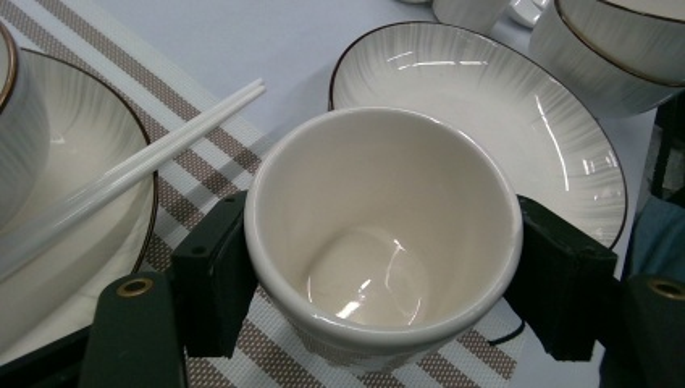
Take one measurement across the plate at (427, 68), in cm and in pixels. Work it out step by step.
Real span ≈ 18.0 cm
Opposite edges: (352, 44), (622, 179)
Apparent span = √((622 - 352)² + (179 - 44)²) = 302 px
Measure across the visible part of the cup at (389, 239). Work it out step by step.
Real span ≈ 6.4 cm
Opposite edges: (304, 124), (459, 333)
Apparent span = √((459 - 304)² + (333 - 124)²) = 260 px
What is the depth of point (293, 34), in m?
0.268
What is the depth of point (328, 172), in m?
0.106
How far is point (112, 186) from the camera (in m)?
0.137
